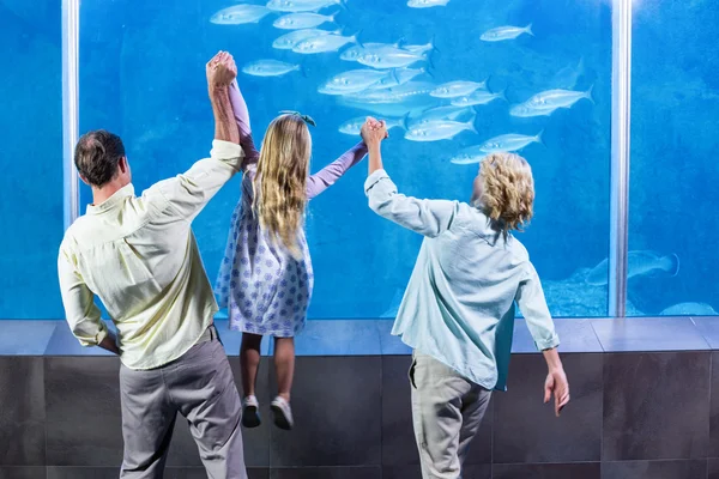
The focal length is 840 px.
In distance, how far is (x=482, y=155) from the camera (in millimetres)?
6438

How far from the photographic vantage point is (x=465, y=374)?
9.22 ft

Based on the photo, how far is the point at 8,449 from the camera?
3.79 m

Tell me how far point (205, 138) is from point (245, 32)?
838 mm

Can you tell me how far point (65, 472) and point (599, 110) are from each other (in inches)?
184

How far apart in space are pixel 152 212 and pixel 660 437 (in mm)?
2613

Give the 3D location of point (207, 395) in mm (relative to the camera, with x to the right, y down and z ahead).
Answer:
(-489, 504, 2715)

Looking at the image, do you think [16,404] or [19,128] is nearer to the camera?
[16,404]

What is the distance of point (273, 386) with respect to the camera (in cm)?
373

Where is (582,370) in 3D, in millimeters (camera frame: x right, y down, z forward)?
(1019, 598, 3840)

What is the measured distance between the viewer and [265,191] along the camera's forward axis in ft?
9.57

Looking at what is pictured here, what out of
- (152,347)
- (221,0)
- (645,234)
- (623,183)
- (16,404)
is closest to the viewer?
(152,347)

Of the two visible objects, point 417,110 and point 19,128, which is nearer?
point 19,128

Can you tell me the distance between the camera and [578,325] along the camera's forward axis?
13.3 feet

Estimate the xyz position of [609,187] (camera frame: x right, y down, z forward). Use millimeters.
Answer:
(1443, -301, 4863)

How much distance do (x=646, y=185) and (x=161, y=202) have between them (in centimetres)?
513

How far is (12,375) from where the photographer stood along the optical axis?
3.74 meters

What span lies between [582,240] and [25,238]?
3.85 m

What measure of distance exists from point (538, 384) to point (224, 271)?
5.22ft

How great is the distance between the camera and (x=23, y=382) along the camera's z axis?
147 inches

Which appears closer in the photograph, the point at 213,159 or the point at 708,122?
the point at 213,159

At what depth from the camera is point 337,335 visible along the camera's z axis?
12.8ft

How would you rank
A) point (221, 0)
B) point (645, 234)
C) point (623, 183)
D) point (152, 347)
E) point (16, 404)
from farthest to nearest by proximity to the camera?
point (645, 234) → point (221, 0) → point (623, 183) → point (16, 404) → point (152, 347)
